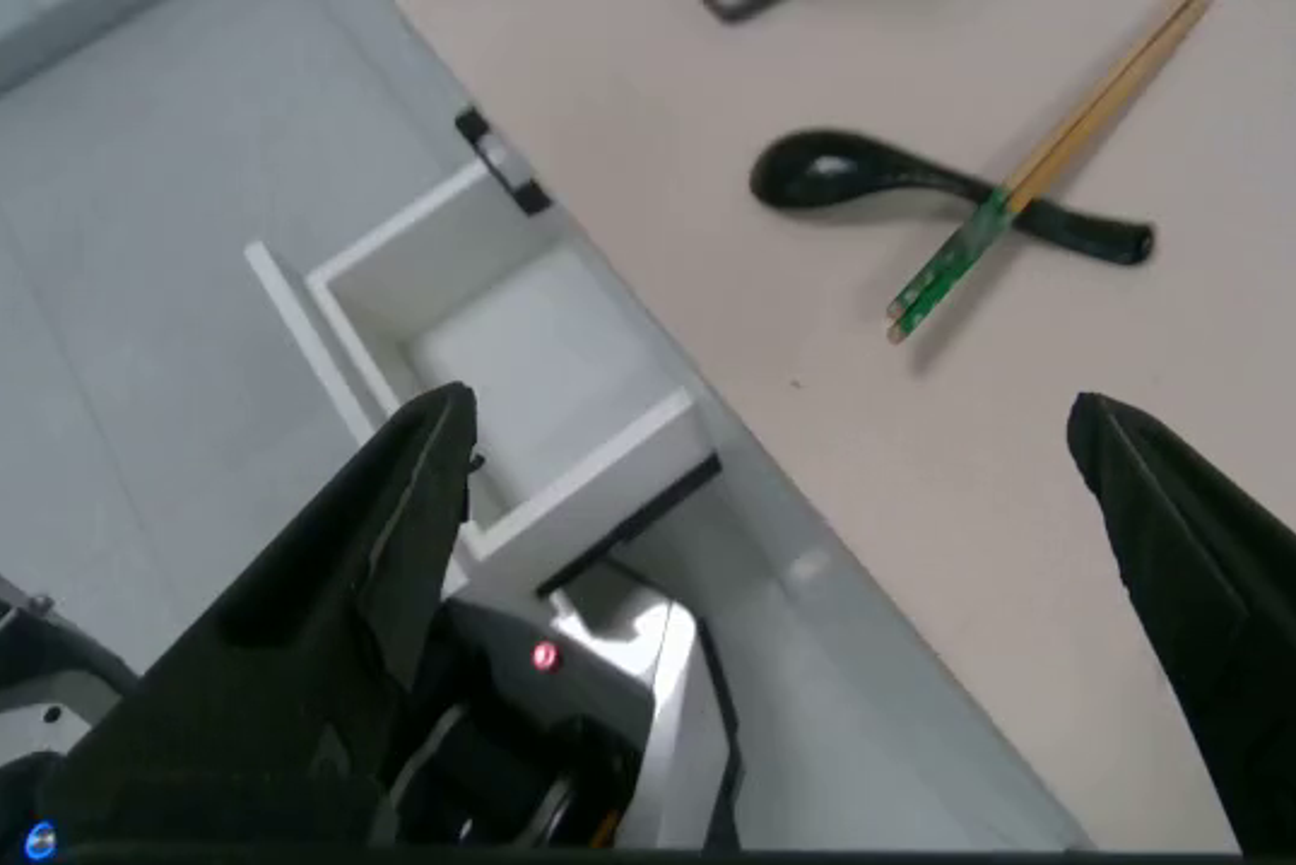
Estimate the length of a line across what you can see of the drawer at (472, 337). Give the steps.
Physical size ≈ 34.1 cm
Endpoints: (391, 220), (608, 530)
Size in the image = √((608 - 391)² + (530 - 220)²) = 378 px
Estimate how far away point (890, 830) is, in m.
0.95
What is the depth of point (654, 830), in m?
0.80
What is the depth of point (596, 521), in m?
0.71
